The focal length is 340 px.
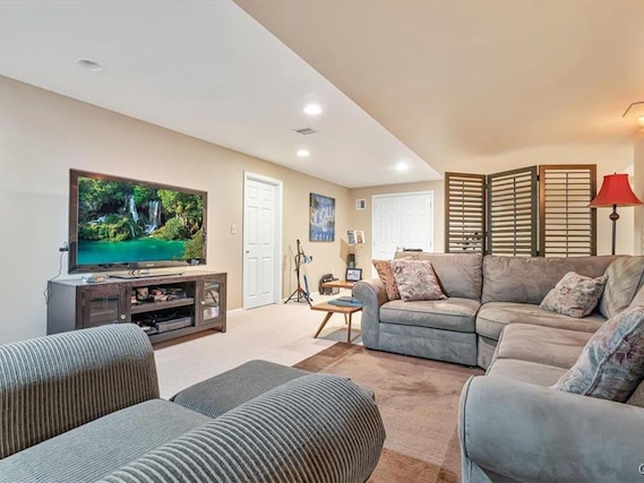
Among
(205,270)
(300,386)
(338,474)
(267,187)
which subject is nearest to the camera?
(338,474)

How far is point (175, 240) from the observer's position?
3734 mm

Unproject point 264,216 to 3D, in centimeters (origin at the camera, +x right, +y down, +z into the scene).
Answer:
(-89, -38, 530)

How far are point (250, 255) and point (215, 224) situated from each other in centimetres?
84

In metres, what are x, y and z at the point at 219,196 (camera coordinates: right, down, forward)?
(-1.32, -0.58, 4.39)

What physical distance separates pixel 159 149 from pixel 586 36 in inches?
145

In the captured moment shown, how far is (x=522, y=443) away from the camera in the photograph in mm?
890

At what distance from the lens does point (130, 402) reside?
119cm

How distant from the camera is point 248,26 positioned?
1976 millimetres

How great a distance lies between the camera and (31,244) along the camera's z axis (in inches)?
108

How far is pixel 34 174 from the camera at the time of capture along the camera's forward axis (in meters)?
2.75

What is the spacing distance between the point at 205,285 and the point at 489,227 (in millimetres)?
3354

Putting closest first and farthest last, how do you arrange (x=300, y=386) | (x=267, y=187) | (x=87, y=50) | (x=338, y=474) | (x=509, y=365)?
(x=338, y=474) < (x=300, y=386) < (x=509, y=365) < (x=87, y=50) < (x=267, y=187)

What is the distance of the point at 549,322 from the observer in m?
2.40

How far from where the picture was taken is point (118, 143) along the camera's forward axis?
10.9ft

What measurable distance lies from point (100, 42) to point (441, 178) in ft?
18.9

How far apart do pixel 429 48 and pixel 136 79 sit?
215 centimetres

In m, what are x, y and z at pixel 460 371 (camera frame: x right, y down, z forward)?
(1.07, 1.01, 2.69)

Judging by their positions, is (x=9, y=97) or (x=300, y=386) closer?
(x=300, y=386)

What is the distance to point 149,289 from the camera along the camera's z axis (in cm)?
329

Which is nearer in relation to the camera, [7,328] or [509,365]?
[509,365]

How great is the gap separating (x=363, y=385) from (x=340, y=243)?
5159 millimetres

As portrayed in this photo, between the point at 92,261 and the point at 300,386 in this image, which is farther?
the point at 92,261
